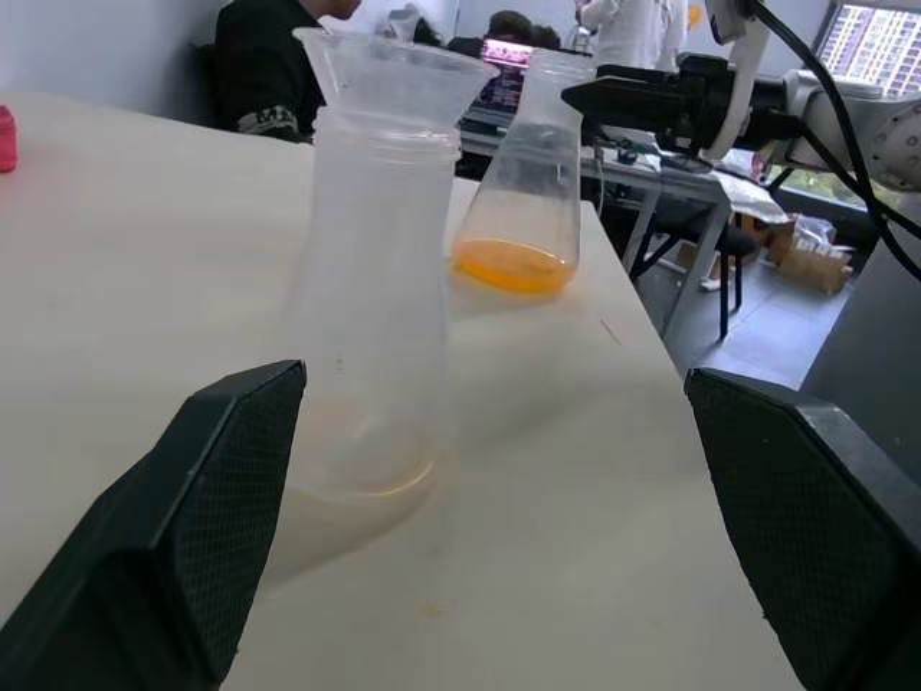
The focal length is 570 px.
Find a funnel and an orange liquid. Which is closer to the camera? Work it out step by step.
Funnel: at (371, 78), depth ≈ 15.2 cm
Orange liquid: at (513, 267), depth ≈ 43.4 cm
Depths: 15.2 < 43.4
Closer: funnel
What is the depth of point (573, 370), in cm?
34.9
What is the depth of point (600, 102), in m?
0.356
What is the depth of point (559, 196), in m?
0.405
